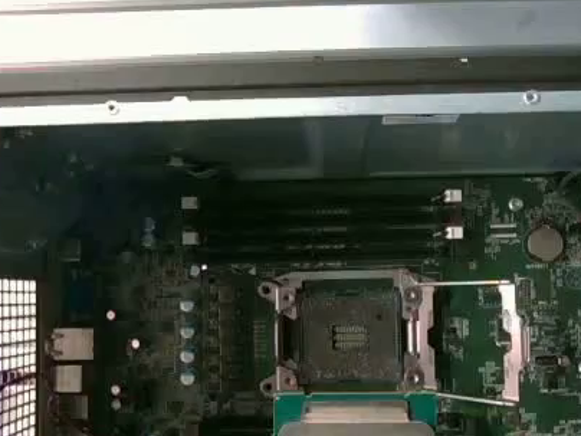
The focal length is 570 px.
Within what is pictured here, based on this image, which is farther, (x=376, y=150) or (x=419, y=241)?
(x=419, y=241)

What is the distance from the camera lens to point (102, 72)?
7.79 inches

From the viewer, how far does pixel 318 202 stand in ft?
1.10

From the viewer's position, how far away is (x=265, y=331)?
32.7 cm

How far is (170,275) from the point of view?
0.34 meters

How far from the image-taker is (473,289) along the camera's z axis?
322 mm

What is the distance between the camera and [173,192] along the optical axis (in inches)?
13.49

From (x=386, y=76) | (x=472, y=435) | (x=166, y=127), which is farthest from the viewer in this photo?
(x=472, y=435)

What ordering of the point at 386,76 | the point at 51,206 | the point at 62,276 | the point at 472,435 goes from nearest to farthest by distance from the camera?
the point at 386,76 < the point at 51,206 < the point at 472,435 < the point at 62,276

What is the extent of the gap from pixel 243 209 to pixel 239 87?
0.499 feet

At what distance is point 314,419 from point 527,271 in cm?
21.4

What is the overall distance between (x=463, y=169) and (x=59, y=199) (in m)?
0.21

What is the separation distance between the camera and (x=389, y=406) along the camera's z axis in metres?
0.16

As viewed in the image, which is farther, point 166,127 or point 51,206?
point 51,206

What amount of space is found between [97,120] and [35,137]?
61 millimetres

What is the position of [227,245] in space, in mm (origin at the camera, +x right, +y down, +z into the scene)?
(-36, 16, 335)

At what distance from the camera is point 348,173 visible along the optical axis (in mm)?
325

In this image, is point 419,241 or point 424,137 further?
point 419,241

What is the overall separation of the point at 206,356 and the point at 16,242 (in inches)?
4.75

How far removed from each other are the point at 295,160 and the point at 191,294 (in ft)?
0.33

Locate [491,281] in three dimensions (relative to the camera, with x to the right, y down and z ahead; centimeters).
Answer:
(11.5, 3.6, 32.1)

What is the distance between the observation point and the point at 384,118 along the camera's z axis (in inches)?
8.98

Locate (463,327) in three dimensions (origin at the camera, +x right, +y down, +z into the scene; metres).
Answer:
(0.099, 0.063, 0.320)
